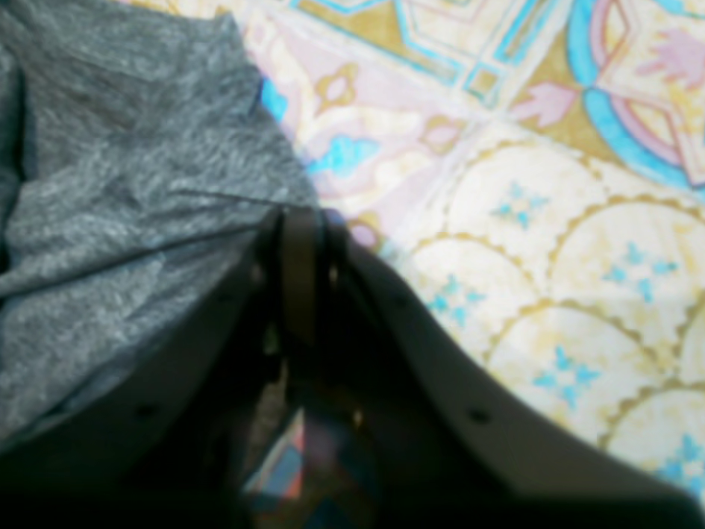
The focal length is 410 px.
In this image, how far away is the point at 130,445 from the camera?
0.154 feet

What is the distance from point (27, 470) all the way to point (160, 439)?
0.014 meters

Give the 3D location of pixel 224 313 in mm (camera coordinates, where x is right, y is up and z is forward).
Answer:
(-25, -9, 76)

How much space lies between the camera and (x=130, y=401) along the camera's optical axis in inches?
2.18

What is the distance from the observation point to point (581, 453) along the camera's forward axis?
0.180 feet

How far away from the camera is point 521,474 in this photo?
0.164 feet

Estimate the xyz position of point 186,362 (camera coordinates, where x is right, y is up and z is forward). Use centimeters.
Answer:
(-2.7, -1.6, 6.4)

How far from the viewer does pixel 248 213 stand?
11.7 centimetres

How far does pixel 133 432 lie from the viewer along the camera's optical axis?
4.9cm

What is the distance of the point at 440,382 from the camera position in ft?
0.210

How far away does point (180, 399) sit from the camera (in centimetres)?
5.6

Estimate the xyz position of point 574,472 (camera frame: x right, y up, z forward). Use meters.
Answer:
(0.026, -0.025, 0.052)

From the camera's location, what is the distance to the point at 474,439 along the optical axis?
0.178ft
